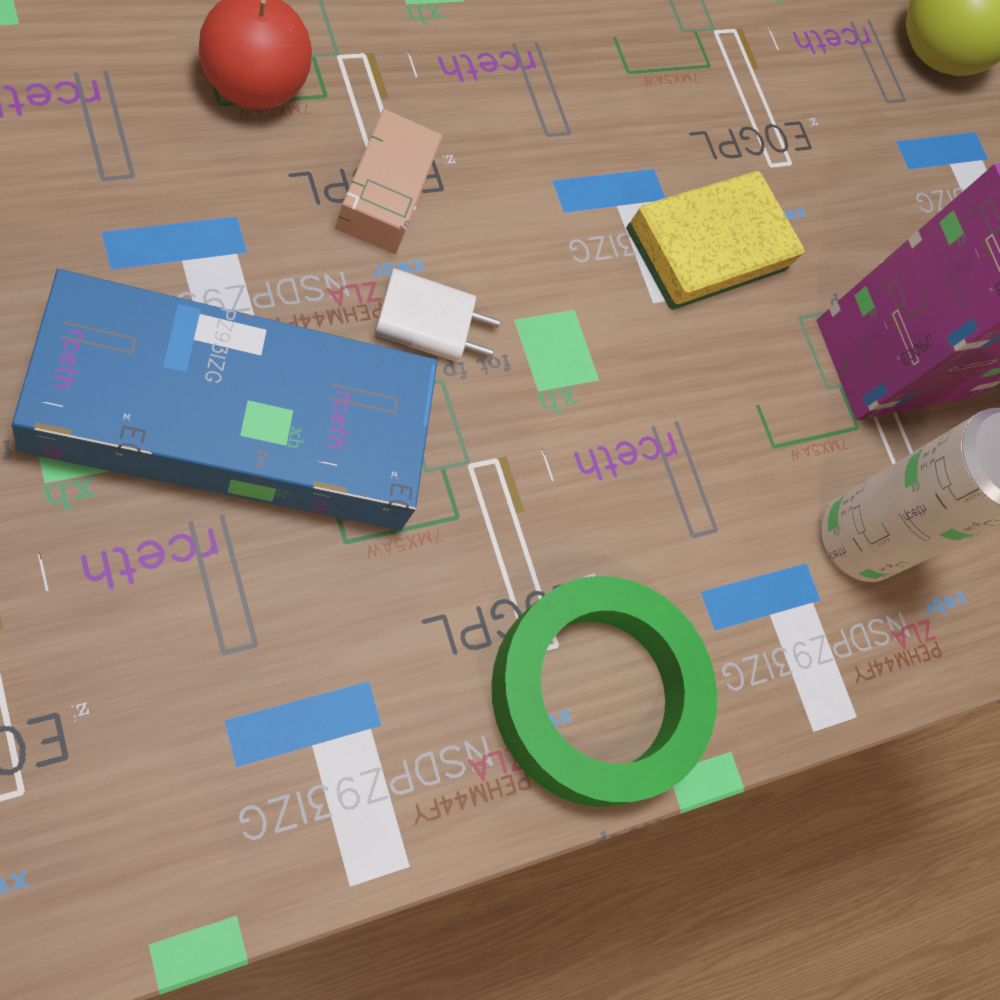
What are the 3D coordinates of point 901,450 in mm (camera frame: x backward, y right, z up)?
(-712, 242, 30)

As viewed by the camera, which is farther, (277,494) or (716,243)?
(716,243)

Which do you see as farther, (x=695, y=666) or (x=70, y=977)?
(x=695, y=666)

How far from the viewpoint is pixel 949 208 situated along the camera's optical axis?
609mm

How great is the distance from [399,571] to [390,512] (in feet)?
0.112

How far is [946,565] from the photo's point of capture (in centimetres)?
69.4

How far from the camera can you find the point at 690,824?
1.406m

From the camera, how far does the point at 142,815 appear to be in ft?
1.715

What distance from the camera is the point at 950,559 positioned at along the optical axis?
69.6 cm

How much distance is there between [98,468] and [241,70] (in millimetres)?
222

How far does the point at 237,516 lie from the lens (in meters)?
0.580

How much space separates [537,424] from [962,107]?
16.67 inches

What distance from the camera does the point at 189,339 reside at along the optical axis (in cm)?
56.5

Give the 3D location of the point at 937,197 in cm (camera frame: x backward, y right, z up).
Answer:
(-79.1, 29.3, 20.2)

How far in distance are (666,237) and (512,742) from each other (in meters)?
0.304

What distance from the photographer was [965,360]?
648 mm

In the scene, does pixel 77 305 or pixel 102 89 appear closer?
pixel 77 305
